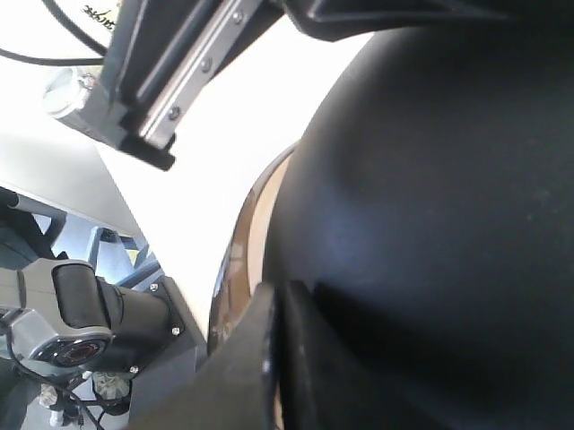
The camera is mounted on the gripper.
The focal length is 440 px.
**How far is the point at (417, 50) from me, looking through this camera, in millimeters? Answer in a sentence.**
In this image, the depth of the point at (417, 50) is roughly 105 mm.

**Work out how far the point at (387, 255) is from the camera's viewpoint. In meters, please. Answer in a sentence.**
From the lens, the point at (387, 255) is about 0.098 m away.

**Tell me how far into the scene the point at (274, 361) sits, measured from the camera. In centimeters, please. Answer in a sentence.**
The point at (274, 361) appears at a camera distance of 8.4 cm.

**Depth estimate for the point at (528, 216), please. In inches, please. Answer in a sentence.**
The estimated depth of the point at (528, 216) from the camera is 3.2 in.

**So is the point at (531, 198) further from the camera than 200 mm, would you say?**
No

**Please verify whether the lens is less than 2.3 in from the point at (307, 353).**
No

